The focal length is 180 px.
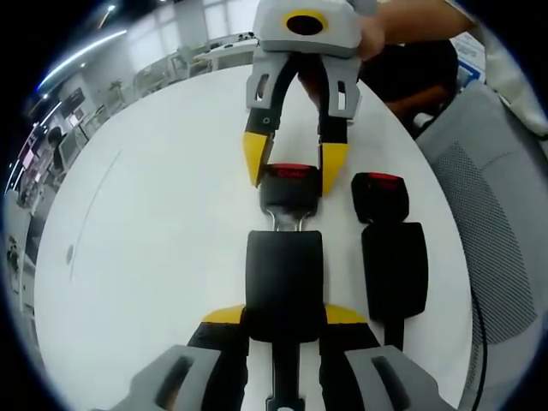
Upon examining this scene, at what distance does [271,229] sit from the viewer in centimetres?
15.9

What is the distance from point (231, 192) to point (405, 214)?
16.9 cm

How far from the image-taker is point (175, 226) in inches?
6.43

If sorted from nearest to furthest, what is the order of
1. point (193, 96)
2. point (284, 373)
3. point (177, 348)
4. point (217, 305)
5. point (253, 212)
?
point (177, 348), point (284, 373), point (217, 305), point (253, 212), point (193, 96)

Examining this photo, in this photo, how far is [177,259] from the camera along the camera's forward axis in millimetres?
147

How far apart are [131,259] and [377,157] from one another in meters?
0.32

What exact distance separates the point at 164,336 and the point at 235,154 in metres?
0.21

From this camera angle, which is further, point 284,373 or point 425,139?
point 425,139

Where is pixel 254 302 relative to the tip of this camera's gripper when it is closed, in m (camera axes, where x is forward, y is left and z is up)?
(-0.019, 0.019, 0.009)

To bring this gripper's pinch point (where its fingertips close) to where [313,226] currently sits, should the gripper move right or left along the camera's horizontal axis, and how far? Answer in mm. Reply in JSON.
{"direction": "right", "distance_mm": 26}

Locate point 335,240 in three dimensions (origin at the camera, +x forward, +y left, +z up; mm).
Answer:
(153, -47, -20)

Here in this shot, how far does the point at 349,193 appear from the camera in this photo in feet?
0.58

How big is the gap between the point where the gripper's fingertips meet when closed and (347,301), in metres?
0.05

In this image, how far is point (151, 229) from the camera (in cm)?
16.2

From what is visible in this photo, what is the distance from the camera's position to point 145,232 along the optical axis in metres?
0.16

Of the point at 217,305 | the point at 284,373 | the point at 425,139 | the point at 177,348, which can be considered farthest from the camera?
the point at 425,139

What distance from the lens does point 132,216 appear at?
0.565 ft

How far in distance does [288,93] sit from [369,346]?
0.37 meters

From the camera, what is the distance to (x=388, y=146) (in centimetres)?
21.4

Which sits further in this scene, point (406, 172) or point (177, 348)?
point (406, 172)

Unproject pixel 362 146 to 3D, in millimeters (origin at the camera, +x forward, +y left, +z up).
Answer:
(212, -108, 94)

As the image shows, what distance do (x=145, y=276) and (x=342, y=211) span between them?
8.11 inches

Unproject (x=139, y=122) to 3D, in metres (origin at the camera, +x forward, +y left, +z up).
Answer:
(0.307, 0.359, 0.242)

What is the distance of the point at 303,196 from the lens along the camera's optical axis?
0.15 meters

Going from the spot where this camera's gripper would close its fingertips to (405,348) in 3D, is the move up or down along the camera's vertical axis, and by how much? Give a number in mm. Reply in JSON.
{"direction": "down", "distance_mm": 57}

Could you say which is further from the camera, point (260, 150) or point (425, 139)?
point (425, 139)

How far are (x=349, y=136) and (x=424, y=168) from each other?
12.2cm
